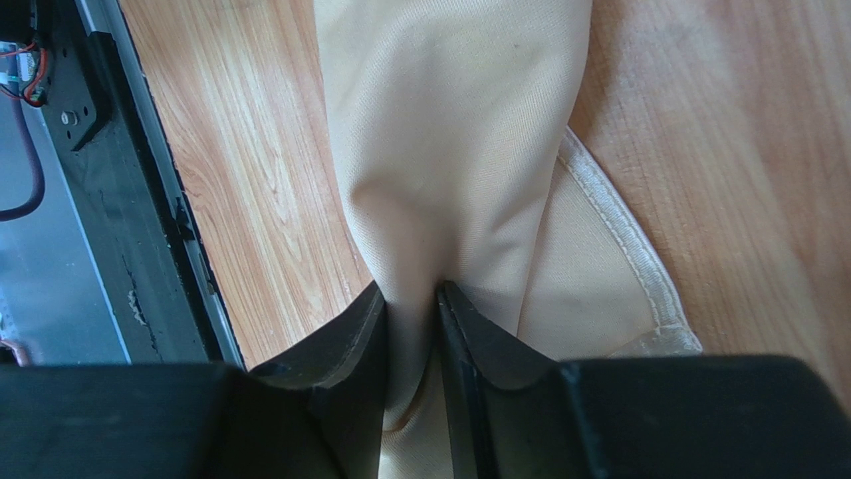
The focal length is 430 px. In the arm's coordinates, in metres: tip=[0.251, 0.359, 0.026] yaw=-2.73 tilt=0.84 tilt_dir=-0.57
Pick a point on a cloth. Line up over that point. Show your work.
Cloth: pixel (483, 205)
Where the gripper would land: (438, 277)
Gap right in the image ≈ 0.025 m
Gap up in the image ≈ 0.030 m
Image right, in the arm's axes = (cos(yaw), sin(yaw)) = (cos(-2.73), sin(-2.73)) = (-0.916, -0.400)
Image up, in the arm's axes = (-sin(yaw), cos(yaw)) = (0.400, -0.916)
Move = gap right × image right + gap up × image up = 0.025 × (-0.916, -0.400) + 0.030 × (0.400, -0.916) = (-0.011, -0.037) m
Goal = tip + move = (0.251, 0.359) + (-0.011, -0.037) = (0.240, 0.322) m
Distance to move = √((-0.011)² + (-0.037)²) = 0.039 m
Lined up already (within 0.02 m)? 0.039 ≥ 0.02, so no
